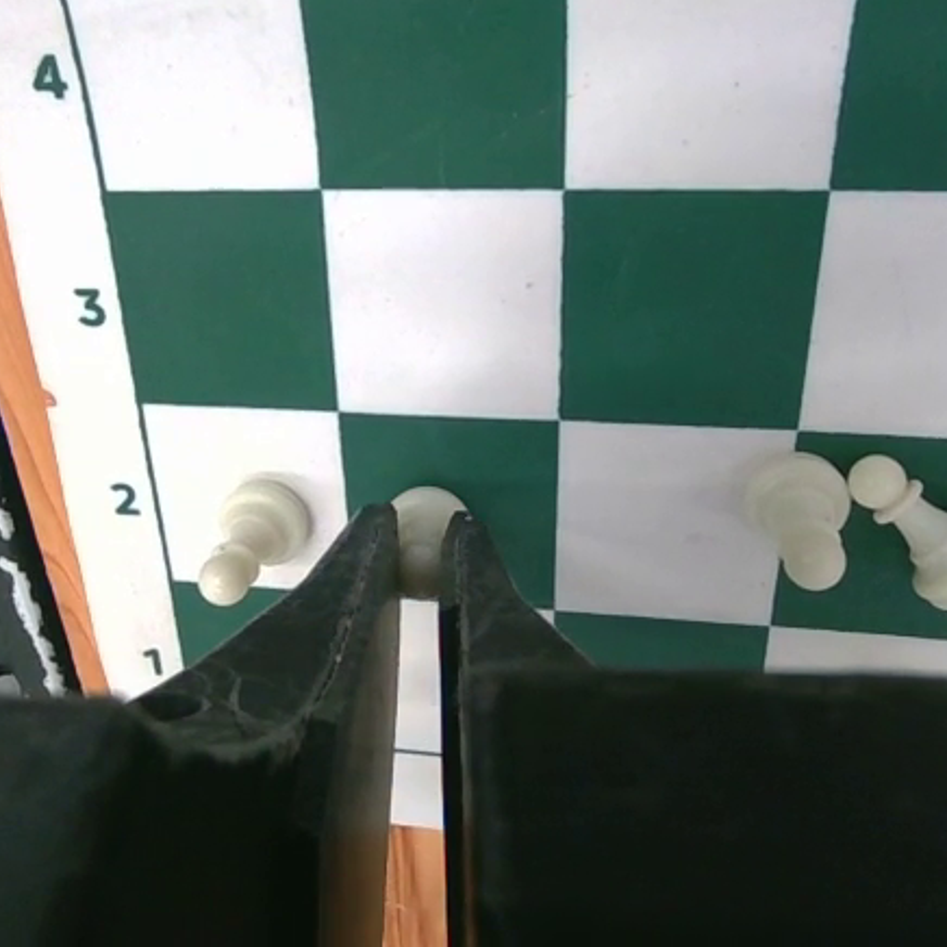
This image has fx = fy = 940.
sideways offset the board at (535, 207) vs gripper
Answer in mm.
17 millimeters to the right.
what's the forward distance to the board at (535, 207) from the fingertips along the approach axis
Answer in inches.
1.2 inches.
